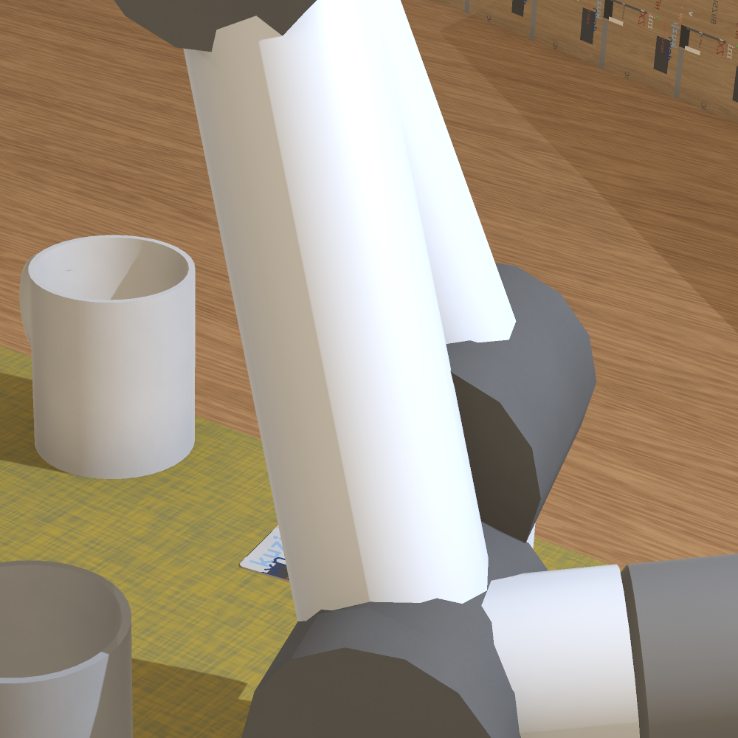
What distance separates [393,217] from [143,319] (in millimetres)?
334

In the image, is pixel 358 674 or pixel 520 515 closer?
pixel 358 674

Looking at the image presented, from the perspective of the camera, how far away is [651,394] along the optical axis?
9.052 feet

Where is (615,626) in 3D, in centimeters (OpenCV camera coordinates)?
(7.6, 7.9, 64.7)

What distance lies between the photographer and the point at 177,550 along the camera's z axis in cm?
94.7

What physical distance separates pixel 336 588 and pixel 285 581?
27.8 centimetres

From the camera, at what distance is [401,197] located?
2.165ft

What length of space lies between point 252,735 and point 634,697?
118 mm

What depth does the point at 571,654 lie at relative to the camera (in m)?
0.646

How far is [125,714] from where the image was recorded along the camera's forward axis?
708 mm

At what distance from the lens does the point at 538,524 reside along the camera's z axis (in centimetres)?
245.1

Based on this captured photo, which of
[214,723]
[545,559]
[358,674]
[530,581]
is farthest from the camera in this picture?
[545,559]

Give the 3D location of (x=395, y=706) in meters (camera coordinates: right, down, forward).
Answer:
(0.008, 0.101, 0.628)

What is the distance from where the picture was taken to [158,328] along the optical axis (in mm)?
976

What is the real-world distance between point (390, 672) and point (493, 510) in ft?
0.294

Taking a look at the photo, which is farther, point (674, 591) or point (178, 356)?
point (178, 356)

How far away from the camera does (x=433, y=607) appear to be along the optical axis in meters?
0.646
